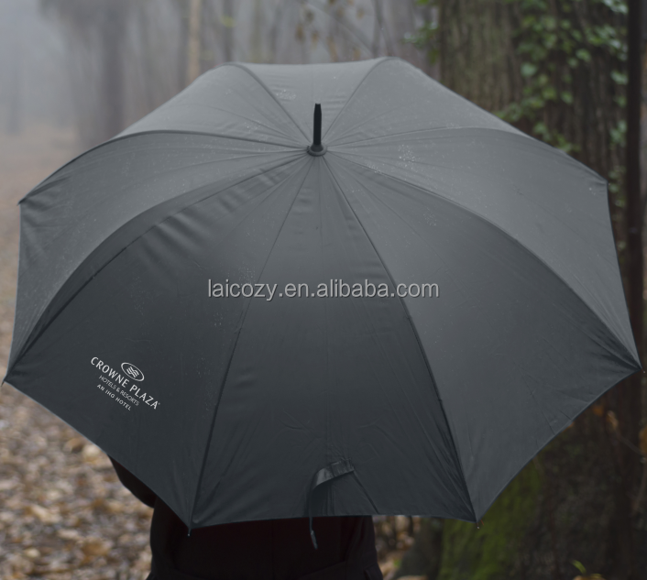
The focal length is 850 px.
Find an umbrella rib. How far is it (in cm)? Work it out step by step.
Pixel: (232, 355)
Edges: (188, 526), (312, 163)
Span in pixels = sqrt((312 - 188)**2 + (526 - 163)**2) = 384 px
Physical span ~ 63.9 cm
Depth = focal length * physical span / span in pixels = 850 * 63.9 / 384 = 141.4 cm
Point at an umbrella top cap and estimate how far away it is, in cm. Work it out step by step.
Pixel: (317, 134)
Edges: (315, 156), (318, 103)
Span in pixels = sqrt((318 - 315)**2 + (156 - 103)**2) = 53 px
Physical span ~ 9.4 cm
Depth = focal length * physical span / span in pixels = 850 * 9.4 / 53 = 150.8 cm
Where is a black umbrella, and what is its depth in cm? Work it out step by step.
Pixel: (318, 361)
Edges: (20, 297), (620, 297)
Span in pixels = 620 - 20 = 600 px
Physical span ~ 105.0 cm
Depth = focal length * physical span / span in pixels = 850 * 105.0 / 600 = 148.8 cm
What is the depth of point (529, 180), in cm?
169.7
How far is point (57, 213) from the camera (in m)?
1.70
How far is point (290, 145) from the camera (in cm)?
154.5
